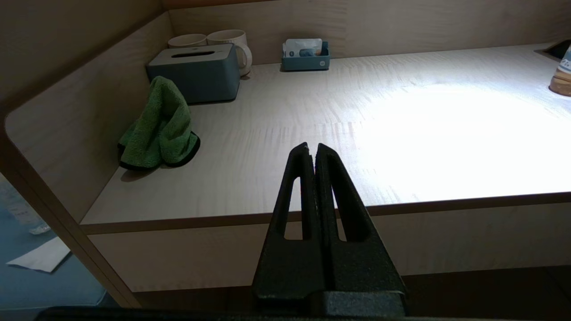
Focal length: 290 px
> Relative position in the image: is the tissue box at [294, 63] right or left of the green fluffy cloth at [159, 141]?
right
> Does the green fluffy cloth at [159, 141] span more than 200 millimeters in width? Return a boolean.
false
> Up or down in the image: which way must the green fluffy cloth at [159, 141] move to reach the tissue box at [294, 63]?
up
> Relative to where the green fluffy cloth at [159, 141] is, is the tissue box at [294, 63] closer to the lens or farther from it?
farther
